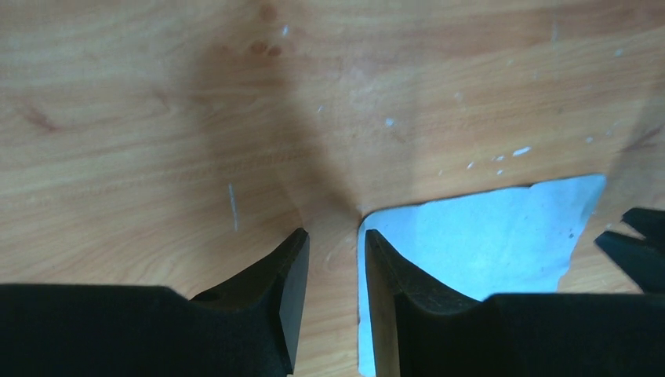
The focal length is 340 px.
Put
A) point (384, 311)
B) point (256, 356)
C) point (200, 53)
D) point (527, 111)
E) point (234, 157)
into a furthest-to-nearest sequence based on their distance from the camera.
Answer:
1. point (527, 111)
2. point (234, 157)
3. point (200, 53)
4. point (384, 311)
5. point (256, 356)

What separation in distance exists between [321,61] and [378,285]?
0.08 meters

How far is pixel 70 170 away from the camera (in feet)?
0.38

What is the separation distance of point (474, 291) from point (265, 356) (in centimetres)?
17.6

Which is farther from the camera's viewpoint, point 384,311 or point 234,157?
point 234,157

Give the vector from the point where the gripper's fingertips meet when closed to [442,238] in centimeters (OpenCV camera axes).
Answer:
(5.5, 0.5, 2.6)

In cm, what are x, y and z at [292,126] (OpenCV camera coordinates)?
(-1.7, -2.4, 12.5)

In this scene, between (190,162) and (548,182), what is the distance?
0.556 feet

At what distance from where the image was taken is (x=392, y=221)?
0.527 feet

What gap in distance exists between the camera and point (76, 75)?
3.96 inches

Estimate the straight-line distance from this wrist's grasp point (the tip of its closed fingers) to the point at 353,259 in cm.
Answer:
2.5

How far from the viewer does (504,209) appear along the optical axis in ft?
0.57

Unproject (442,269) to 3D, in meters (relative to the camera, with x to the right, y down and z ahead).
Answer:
(0.058, 0.043, 0.187)

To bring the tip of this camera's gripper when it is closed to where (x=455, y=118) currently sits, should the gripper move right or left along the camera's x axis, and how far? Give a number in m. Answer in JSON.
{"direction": "right", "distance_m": 0.049}

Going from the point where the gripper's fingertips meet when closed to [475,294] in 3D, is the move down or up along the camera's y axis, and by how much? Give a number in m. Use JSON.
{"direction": "down", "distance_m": 0.045}

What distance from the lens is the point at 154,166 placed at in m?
0.12

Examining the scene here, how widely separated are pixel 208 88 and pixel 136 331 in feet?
0.32

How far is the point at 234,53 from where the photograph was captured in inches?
4.25

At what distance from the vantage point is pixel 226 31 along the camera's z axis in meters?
0.10

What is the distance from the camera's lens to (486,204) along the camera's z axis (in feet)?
0.56

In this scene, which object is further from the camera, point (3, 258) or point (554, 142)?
point (554, 142)

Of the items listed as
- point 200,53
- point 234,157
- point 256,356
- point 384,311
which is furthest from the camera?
point 234,157

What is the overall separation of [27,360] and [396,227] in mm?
144

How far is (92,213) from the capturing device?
0.12 m

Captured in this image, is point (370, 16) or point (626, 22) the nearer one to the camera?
point (370, 16)

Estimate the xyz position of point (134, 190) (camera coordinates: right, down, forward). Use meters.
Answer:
(-0.075, -0.001, 0.123)

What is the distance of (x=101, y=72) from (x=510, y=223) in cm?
19.0
